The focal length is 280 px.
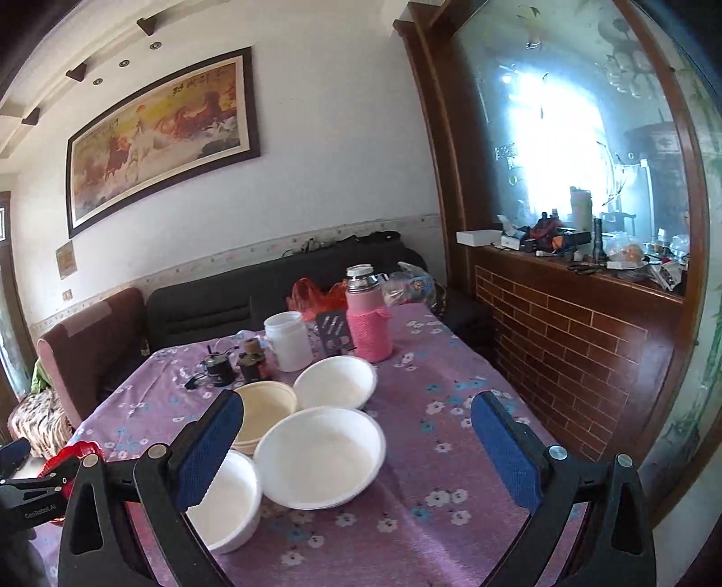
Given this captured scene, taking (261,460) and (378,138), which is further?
(378,138)

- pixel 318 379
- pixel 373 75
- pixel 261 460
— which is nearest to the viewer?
pixel 261 460

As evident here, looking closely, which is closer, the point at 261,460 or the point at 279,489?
the point at 279,489

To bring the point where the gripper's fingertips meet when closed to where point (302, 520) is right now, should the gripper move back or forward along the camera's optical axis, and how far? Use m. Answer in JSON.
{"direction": "forward", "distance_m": 0.109}

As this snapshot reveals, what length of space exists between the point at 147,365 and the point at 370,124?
190.0 cm

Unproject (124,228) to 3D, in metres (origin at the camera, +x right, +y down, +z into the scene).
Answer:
(-1.789, -0.644, 1.503)

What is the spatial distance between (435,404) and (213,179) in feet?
6.272

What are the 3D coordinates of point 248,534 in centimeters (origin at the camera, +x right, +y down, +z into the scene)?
(-10.6, 21.9, 19.2)

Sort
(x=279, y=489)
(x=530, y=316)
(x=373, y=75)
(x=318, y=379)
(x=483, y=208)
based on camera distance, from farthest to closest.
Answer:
(x=373, y=75) → (x=483, y=208) → (x=530, y=316) → (x=318, y=379) → (x=279, y=489)

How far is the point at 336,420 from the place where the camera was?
339 mm

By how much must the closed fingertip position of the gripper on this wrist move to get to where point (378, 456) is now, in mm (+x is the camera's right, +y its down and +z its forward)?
(22, 112, 129)

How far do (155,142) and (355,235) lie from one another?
171.0 centimetres

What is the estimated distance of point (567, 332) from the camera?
28.86 inches

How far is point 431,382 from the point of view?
44.0cm

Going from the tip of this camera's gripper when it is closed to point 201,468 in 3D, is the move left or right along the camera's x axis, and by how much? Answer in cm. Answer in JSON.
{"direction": "left", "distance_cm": 5.1}

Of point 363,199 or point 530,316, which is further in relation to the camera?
point 363,199

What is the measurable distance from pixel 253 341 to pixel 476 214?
135.5 centimetres

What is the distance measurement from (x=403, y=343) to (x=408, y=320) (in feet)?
0.410

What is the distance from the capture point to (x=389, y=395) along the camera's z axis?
17.22 inches

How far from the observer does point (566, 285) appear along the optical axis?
69.9 cm

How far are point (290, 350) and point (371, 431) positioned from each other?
0.966 ft

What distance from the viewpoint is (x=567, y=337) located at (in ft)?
2.406

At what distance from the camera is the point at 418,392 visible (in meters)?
0.425

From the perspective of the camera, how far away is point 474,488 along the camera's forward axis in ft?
0.800

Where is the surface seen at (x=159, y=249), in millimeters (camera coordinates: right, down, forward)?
(-1442, -454, 1622)

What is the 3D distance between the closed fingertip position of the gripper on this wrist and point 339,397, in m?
0.332

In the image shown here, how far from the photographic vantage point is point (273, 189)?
1.660m
